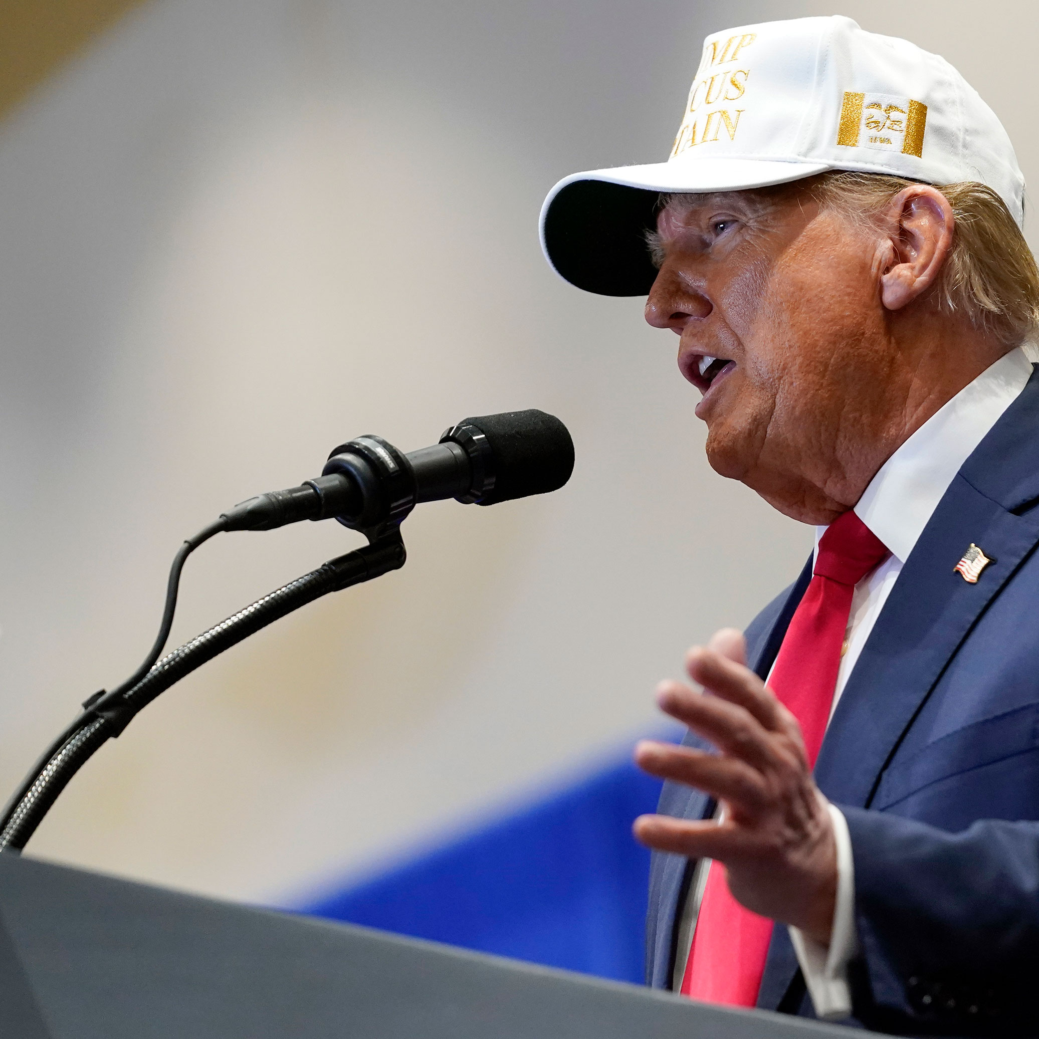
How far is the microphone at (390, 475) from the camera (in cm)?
590.9
